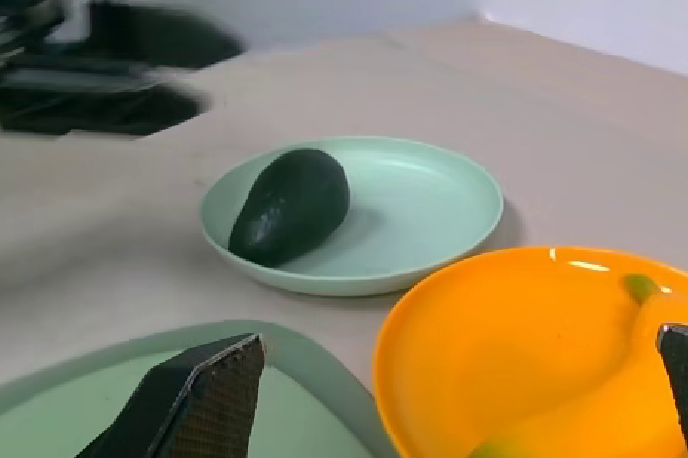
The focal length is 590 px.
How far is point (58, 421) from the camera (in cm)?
24.0
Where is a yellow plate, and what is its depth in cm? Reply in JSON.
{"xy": [497, 338], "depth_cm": 28.1}
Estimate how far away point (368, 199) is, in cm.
40.3
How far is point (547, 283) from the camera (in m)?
0.31
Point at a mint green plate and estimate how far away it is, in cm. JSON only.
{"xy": [424, 205], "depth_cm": 39.4}
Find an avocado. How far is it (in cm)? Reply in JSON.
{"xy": [300, 197], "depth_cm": 34.8}
